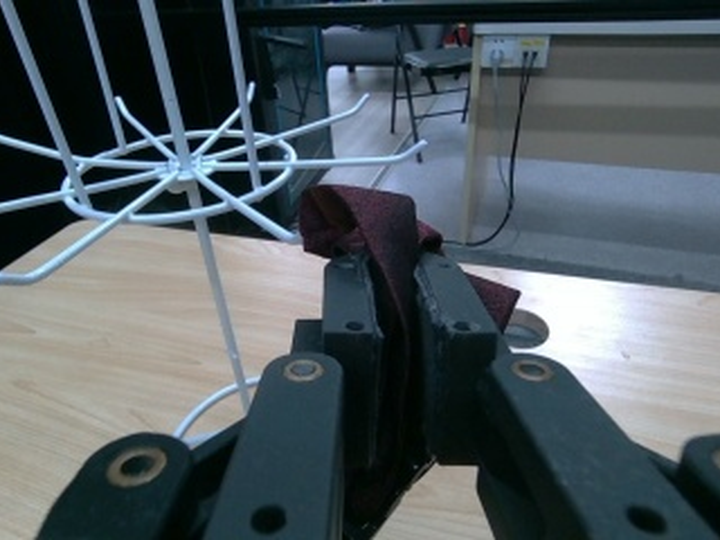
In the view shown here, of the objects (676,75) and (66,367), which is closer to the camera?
(66,367)

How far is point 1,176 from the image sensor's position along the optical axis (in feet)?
3.394

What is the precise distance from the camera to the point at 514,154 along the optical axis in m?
1.516

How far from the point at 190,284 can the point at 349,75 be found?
11.687ft

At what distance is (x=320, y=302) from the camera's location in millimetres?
454

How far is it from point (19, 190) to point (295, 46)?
0.880m

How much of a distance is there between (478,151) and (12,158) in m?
1.253

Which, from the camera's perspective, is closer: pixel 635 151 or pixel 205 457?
pixel 205 457

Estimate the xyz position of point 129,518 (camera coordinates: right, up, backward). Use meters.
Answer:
(-0.024, -0.026, -0.050)

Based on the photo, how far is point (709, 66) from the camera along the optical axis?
125.3 centimetres

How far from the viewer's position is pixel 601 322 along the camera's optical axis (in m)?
0.411

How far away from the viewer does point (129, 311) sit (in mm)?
461

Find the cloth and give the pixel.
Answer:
(358, 221)

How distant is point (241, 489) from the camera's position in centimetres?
5.0

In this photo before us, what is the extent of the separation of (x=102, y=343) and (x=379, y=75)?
12.018 ft

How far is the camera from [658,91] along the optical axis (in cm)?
131.2

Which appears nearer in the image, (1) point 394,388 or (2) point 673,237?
(1) point 394,388

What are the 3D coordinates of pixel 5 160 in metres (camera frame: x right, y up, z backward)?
(-0.771, 0.238, -1.039)
